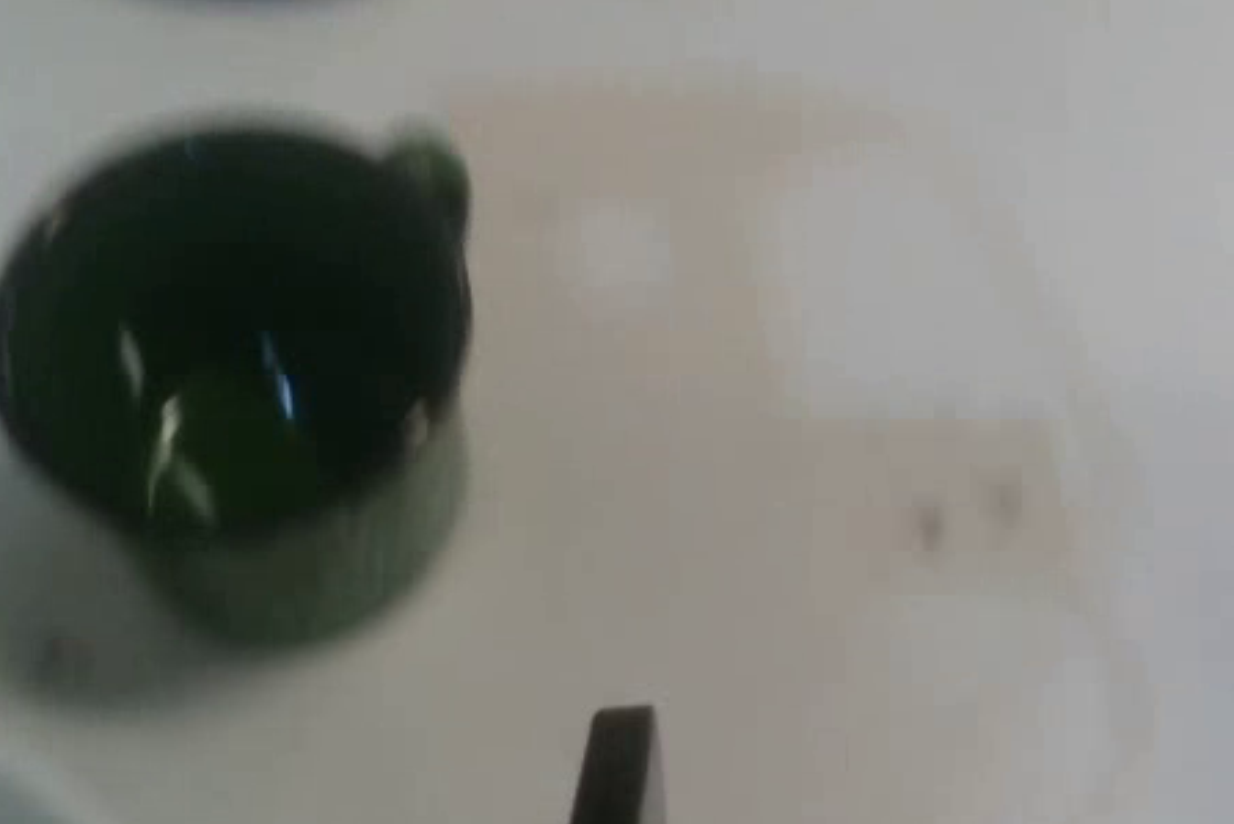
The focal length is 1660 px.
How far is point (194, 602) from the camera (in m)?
0.35
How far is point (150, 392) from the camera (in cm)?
36.5
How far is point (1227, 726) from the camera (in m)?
0.39
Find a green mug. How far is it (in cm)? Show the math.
Position in the image: (227, 326)
Edge pixels: (217, 628), (233, 127)
Span in the image = sqrt((233 - 217)^2 + (628 - 127)^2) = 501 px
Real span: about 10.7 cm
Depth = focal length * real span / span in the image = 1660 * 10.7 / 501 = 35.5 cm
